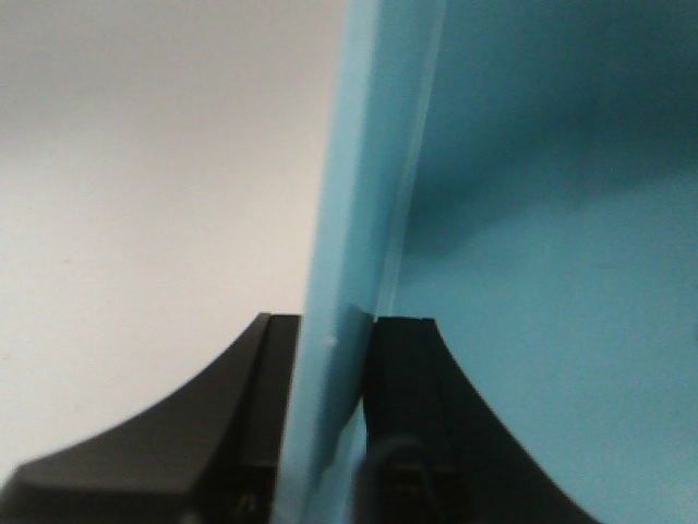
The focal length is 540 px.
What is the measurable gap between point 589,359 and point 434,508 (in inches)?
5.04

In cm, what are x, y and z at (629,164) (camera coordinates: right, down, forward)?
(9.1, -2.3, 16.8)

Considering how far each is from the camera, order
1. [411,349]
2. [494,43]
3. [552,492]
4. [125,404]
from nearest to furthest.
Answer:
1. [552,492]
2. [411,349]
3. [494,43]
4. [125,404]

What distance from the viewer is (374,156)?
0.123 meters

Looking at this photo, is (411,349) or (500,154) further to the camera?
(500,154)

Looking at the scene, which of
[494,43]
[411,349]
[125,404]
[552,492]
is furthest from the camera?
[125,404]

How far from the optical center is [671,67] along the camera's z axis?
0.163 metres

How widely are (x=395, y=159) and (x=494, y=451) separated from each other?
0.303 feet

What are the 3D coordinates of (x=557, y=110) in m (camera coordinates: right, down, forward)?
(0.069, -0.040, 0.169)

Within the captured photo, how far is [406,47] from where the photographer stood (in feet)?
0.449

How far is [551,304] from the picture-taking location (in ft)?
0.573

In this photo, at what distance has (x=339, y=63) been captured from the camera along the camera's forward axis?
8.32 inches

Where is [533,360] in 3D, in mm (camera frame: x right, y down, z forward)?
(64, 40, 177)

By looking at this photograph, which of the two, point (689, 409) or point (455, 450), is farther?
point (689, 409)

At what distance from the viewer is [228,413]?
2.96 inches

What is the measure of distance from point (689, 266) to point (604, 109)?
0.180 ft

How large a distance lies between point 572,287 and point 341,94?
107mm

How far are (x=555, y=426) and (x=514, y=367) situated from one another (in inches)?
0.89

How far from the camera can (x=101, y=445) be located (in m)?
0.064

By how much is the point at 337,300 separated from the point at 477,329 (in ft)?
0.339

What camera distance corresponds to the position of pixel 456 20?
0.167 meters

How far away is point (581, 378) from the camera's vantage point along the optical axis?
0.570ft

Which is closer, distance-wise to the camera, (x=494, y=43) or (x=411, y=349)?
(x=411, y=349)
